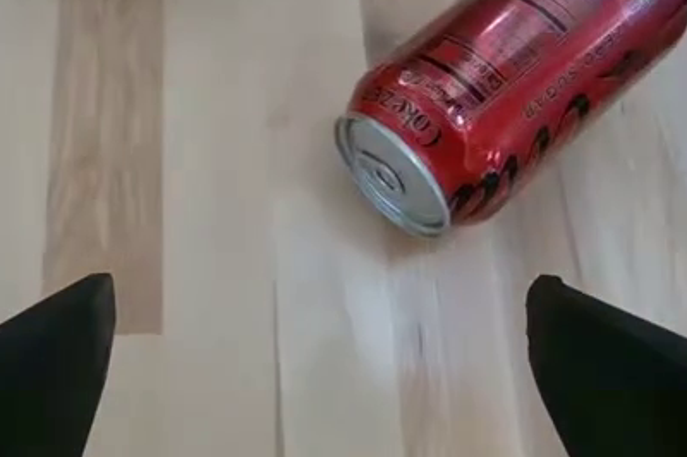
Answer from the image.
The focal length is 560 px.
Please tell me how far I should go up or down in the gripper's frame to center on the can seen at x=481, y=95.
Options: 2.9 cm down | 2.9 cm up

2.9 cm up

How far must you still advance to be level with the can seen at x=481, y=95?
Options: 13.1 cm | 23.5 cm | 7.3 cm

7.3 cm

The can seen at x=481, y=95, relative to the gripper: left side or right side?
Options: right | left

right

